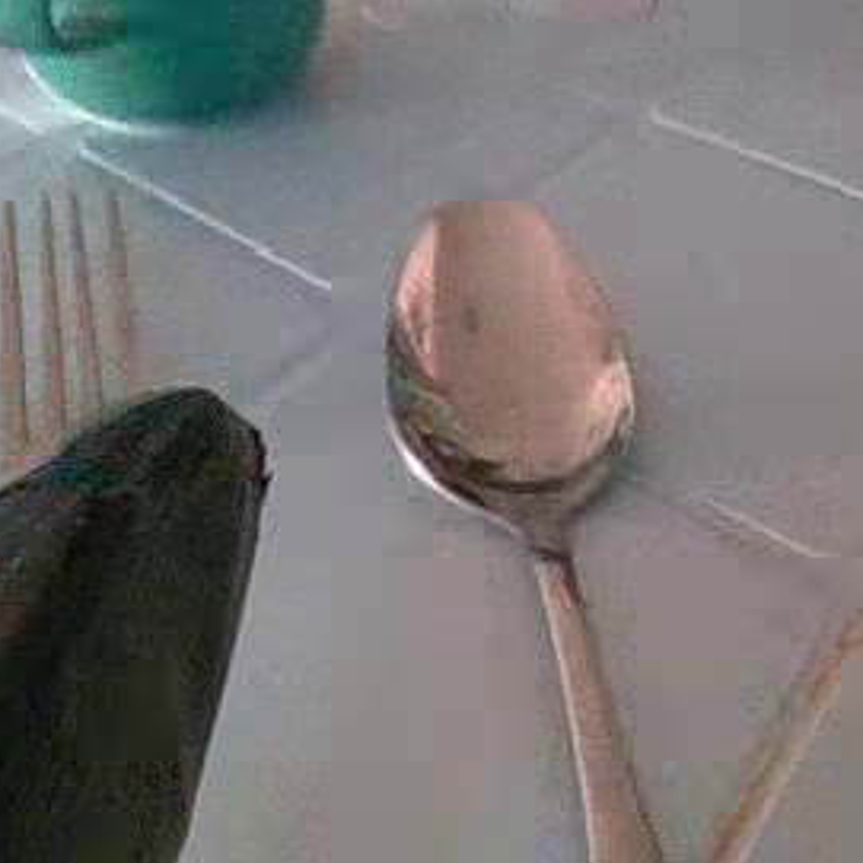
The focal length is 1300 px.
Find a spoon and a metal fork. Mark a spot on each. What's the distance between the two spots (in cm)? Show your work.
Spoon: at (511, 386), depth ≈ 20.5 cm
Metal fork: at (30, 428), depth ≈ 21.2 cm
Gap in the image plane ≈ 7.9 cm
Depth gap = 21.2 − 20.5 = 0.7 cm
Total distance = √(gap in the image plane² + depth gap²) = √(7.9² + 0.7²) = 7.9 cm
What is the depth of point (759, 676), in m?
0.17
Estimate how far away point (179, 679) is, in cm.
8.3
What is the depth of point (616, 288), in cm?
24.9
